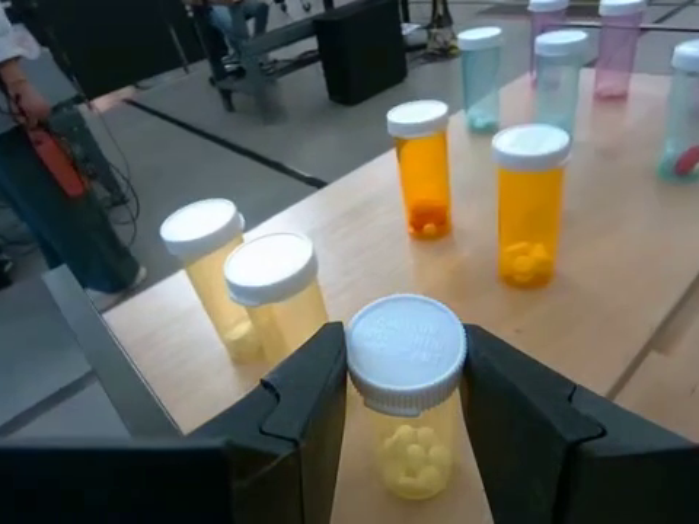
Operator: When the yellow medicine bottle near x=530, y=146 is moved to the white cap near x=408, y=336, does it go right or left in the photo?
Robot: left
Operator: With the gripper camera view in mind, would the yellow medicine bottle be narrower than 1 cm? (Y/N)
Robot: N
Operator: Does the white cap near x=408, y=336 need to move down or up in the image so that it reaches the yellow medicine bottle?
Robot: up
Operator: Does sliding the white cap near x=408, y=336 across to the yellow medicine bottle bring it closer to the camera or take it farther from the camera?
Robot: farther
